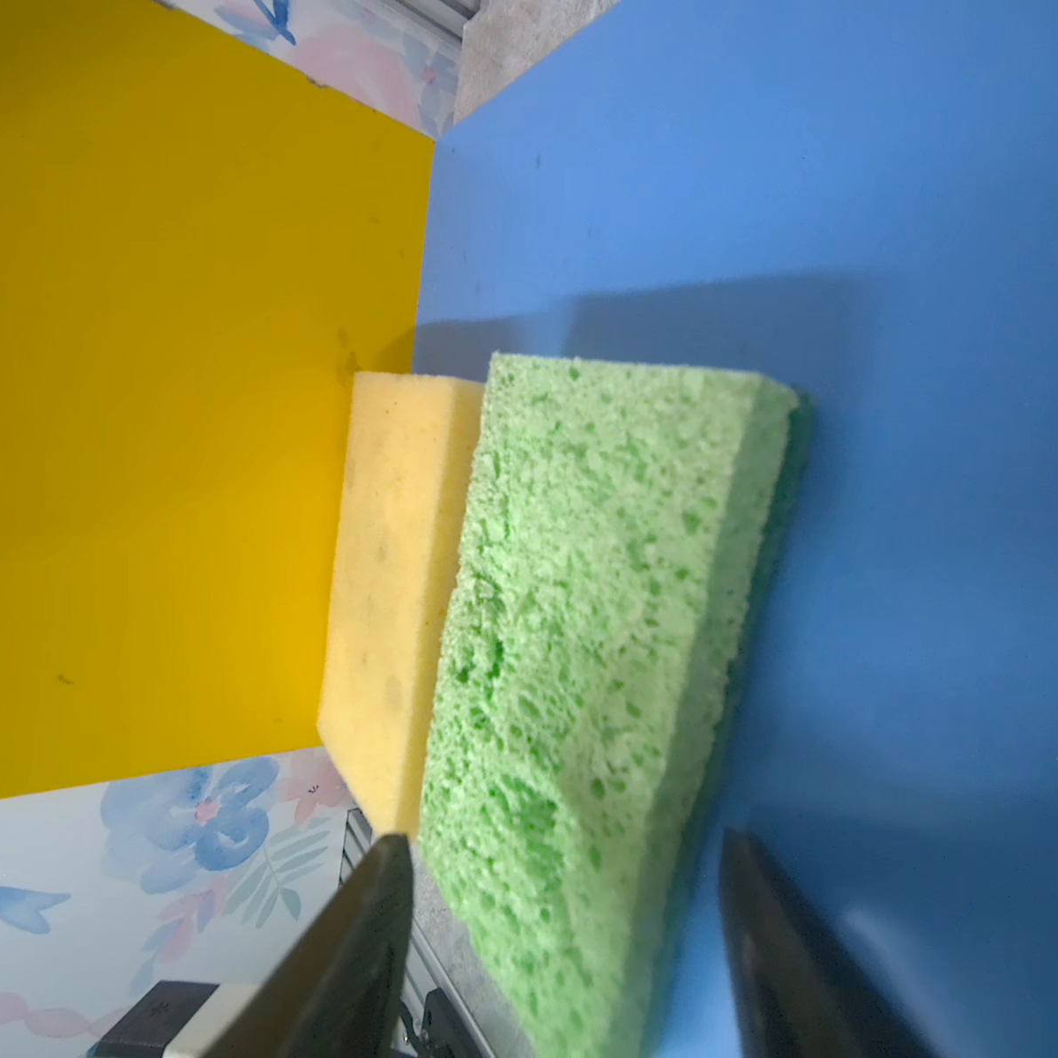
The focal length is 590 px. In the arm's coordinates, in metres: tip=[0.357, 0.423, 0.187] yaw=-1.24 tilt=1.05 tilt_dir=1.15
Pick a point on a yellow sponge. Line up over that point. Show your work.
Yellow sponge: at (412, 438)
Going straight down, the gripper lands at: (586, 858)
Error right in the image ≈ -0.062 m
Error up in the image ≈ 0.082 m
Image right, in the arm's axes = (cos(yaw), sin(yaw)) = (cos(-1.24), sin(-1.24)) = (0.325, -0.946)
Image up, in the arm's axes = (-sin(yaw), cos(yaw)) = (0.946, 0.325)
Move = error right · image right + error up · image up = -0.062 · (0.325, -0.946) + 0.082 · (0.946, 0.325) = (0.057, 0.085) m
New position = tip + move = (0.357, 0.423) + (0.057, 0.085) = (0.414, 0.508) m
Length of the move = √(0.057² + 0.085²) = 0.102 m
Lined up before moving (within 0.02 m)? 0.102 ≥ 0.02, so no
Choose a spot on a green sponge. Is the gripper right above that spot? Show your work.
Green sponge: at (629, 490)
Going straight down, the gripper lands at: (586, 858)
Error right in the image ≈ 0.015 m
Error up in the image ≈ 0.055 m
Image right, in the arm's axes = (cos(yaw), sin(yaw)) = (cos(-1.24), sin(-1.24)) = (0.325, -0.946)
Image up, in the arm's axes = (-sin(yaw), cos(yaw)) = (0.946, 0.325)
Move = error right · image right + error up · image up = 0.015 · (0.325, -0.946) + 0.055 · (0.946, 0.325) = (0.057, 0.004) m
New position = tip + move = (0.357, 0.423) + (0.057, 0.004) = (0.414, 0.427) m
Length of the move = √(0.057² + 0.004²) = 0.057 m
Lined up (within 0.02 m)? 0.057 ≥ 0.02, so no
